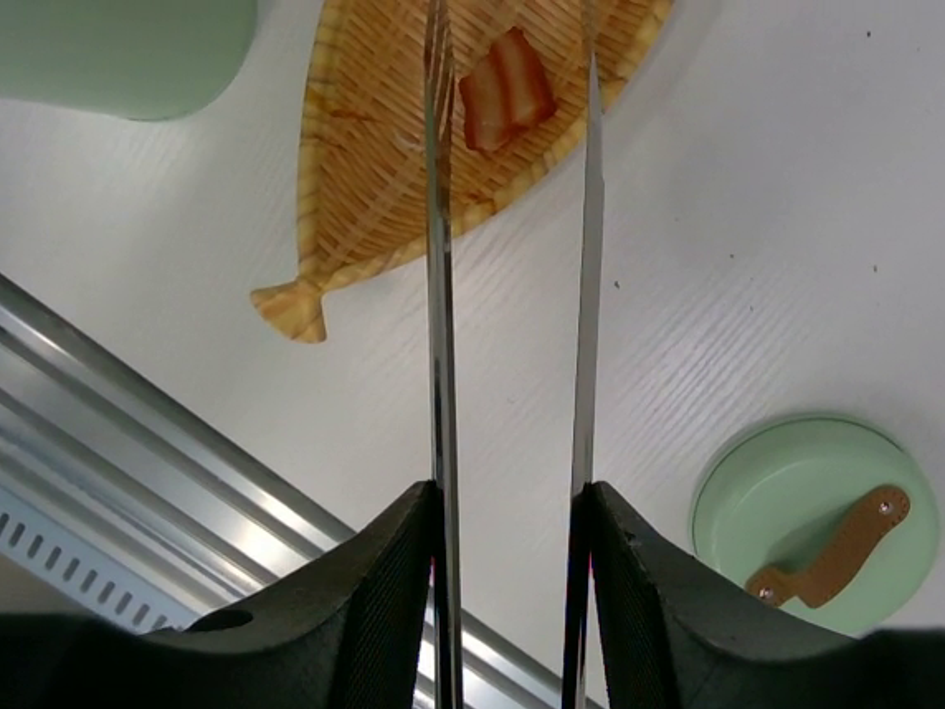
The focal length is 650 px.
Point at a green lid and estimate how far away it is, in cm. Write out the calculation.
Position in the image: (774, 503)
Opposite edges: (792, 569), (870, 429)
Size in the image = sqrt((870 - 792)^2 + (569 - 429)^2) = 160 px
True size ≈ 7.1 cm
Depth = focal length * true size / size in the image = 650 * 7.1 / 160 = 28.8 cm
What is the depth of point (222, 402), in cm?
31.4
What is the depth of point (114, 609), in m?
0.357
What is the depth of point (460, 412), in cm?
30.6
